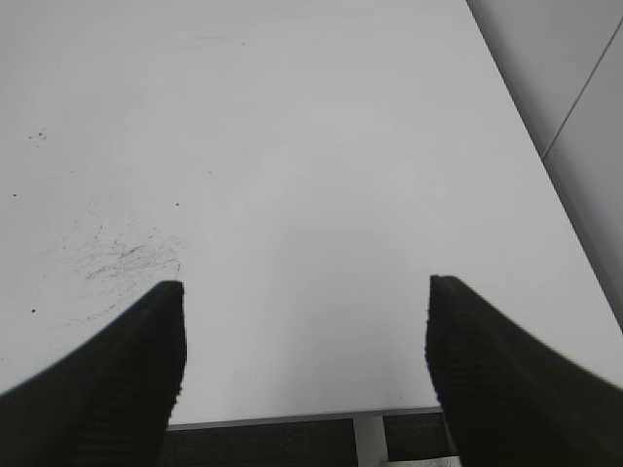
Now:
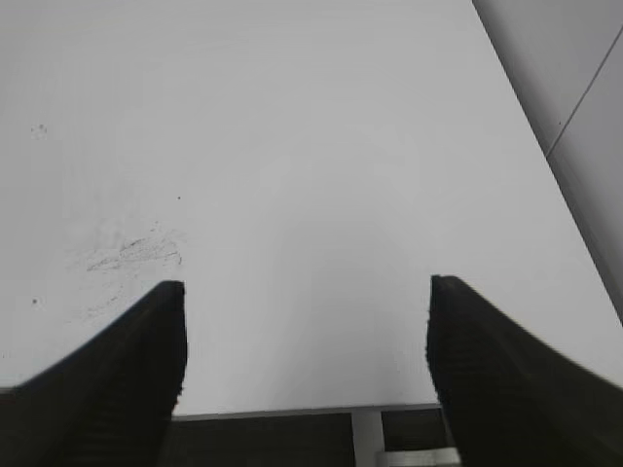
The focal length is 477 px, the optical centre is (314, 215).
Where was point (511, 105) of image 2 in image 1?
[507, 108]
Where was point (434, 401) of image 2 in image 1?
[435, 404]
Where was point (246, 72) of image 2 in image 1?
[243, 79]
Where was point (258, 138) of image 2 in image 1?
[255, 144]
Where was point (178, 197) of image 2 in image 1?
[176, 204]
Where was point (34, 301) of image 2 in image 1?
[33, 311]
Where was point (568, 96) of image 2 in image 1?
[562, 98]
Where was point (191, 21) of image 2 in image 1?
[187, 30]
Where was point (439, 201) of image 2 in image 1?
[437, 204]
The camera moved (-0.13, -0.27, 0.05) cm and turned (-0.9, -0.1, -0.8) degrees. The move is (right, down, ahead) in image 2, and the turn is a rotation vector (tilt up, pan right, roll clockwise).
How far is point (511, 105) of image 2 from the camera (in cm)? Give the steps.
In image 1: (507, 108)
Lens distortion: small
Without the rotation = (507, 108) rotated by (0.9, 0.1, 0.8) degrees = (510, 103)
Parallax in y = 103 - 105 = -2 px, too small to triangulate
Depth by eye ~ 50.0 cm
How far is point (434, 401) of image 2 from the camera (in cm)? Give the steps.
In image 1: (435, 404)
Lens distortion: small
Without the rotation = (435, 404) rotated by (0.9, 0.1, 0.8) degrees = (433, 397)
Parallax in y = 397 - 401 = -4 px, too small to triangulate
Depth by eye ~ 33.3 cm
